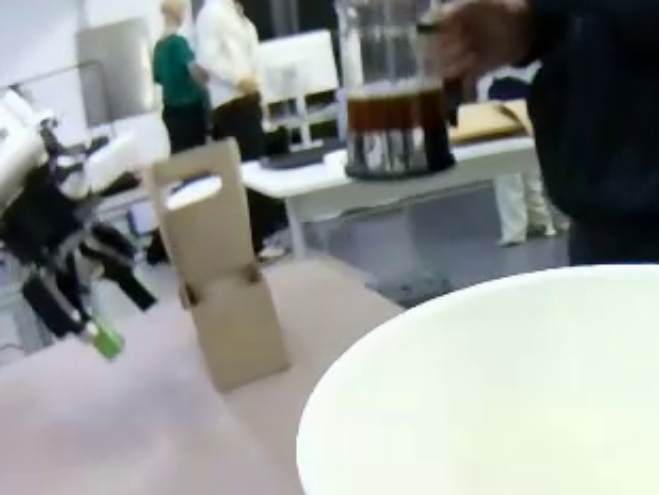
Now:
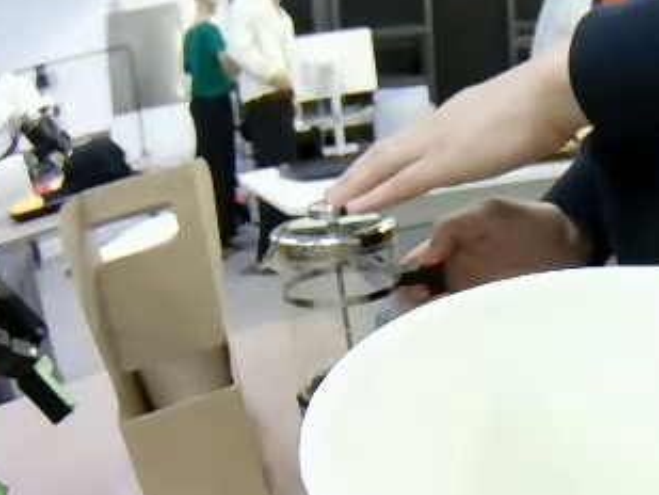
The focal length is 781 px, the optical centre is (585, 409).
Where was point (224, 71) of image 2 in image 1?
[194, 79]
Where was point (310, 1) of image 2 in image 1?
[269, 8]
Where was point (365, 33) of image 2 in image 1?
[324, 35]
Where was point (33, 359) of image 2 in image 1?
[130, 267]
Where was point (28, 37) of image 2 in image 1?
[4, 57]
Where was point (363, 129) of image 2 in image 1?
[327, 126]
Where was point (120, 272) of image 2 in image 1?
[182, 216]
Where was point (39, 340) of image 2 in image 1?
[132, 257]
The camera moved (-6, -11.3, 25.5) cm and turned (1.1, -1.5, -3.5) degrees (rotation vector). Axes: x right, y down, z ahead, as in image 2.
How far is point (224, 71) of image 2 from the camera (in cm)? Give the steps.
In image 1: (194, 79)
Lens distortion: too large to triangulate
Depth by eye ~ 379.8 cm
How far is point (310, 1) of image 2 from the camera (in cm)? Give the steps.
In image 1: (269, 8)
Lens distortion: too large to triangulate
Depth by eye ~ 557.3 cm
